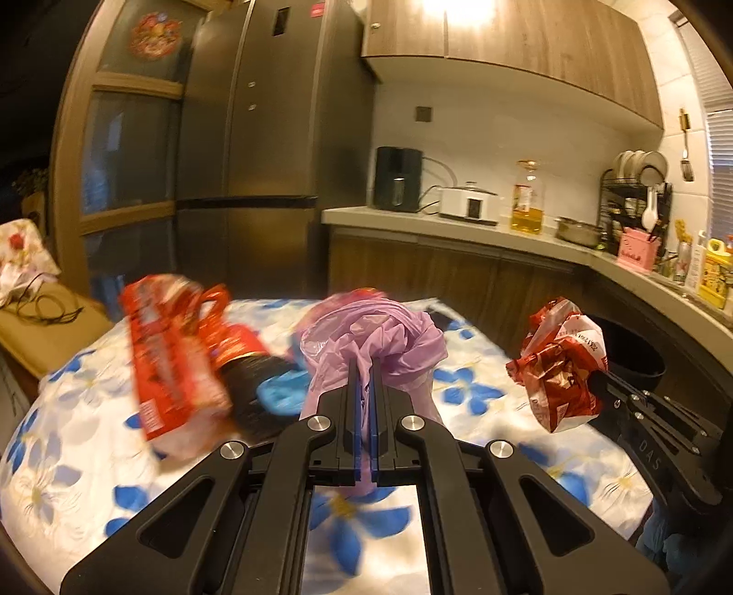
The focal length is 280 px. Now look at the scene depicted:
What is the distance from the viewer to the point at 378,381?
0.341 feet

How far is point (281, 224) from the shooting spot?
915 mm

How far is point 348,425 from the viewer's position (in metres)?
0.08

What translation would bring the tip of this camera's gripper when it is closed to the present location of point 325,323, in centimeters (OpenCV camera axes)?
(-2.1, -2.2, 2.1)

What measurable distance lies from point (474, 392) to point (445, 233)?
0.67 metres

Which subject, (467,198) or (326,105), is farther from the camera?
(467,198)

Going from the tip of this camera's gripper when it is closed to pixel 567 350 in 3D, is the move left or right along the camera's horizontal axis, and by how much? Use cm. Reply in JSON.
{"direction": "right", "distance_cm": 14.1}

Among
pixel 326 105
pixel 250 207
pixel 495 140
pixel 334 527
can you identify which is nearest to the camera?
pixel 334 527

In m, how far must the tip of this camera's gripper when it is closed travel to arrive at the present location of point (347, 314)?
0.03

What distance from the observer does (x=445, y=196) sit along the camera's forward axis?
1.12 meters

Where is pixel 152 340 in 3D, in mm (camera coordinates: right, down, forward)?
(-167, 32, 175)

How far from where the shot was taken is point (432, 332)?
0.13 m

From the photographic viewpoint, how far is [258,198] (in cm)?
90.2

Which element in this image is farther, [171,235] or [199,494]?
[171,235]

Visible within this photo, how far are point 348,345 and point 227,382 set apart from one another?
0.17 meters

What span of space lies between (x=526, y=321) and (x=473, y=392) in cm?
73.9

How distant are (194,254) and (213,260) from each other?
0.420ft

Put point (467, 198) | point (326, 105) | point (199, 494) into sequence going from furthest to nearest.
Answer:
point (467, 198) > point (326, 105) > point (199, 494)

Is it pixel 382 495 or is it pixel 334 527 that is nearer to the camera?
pixel 334 527

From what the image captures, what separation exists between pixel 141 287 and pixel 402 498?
0.29m

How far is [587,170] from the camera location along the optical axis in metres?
1.06

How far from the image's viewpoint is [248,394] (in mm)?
219

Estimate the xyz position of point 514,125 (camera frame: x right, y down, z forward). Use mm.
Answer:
(784, -910, 1122)

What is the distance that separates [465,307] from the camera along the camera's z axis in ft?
3.16

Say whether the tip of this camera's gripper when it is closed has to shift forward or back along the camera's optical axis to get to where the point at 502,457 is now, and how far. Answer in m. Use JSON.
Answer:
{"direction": "back", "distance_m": 0.069}

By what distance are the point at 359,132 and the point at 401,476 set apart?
1368 millimetres

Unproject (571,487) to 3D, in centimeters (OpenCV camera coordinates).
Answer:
(20.1, 18.4, 17.3)
